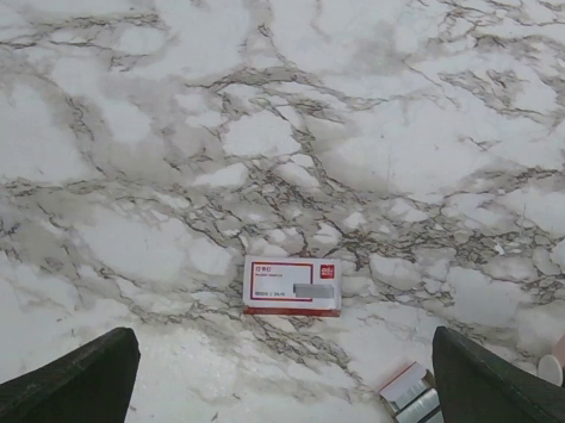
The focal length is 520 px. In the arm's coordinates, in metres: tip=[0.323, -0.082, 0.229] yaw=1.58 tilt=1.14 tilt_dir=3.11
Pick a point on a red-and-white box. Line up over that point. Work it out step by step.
Red-and-white box: pixel (291, 285)
Where the gripper would land: (272, 384)
Gap right in the image ~ 0.012 m
Gap up in the image ~ 0.066 m
Image right, in the arm's axes = (cos(yaw), sin(yaw)) = (cos(1.58), sin(1.58)) = (-0.009, 1.000)
Image up, in the arm's axes = (-sin(yaw), cos(yaw)) = (-1.000, -0.009)
Move = gap right * image right + gap up * image up = 0.012 * (-0.009, 1.000) + 0.066 * (-1.000, -0.009) = (-0.066, 0.011) m
Goal = tip + move = (0.323, -0.082) + (-0.066, 0.011) = (0.257, -0.071) m
Length of the move = sqrt((-0.066)**2 + 0.011**2) = 0.067 m
Lined up to begin with (within 0.02 m)? 0.067 >= 0.02, so no
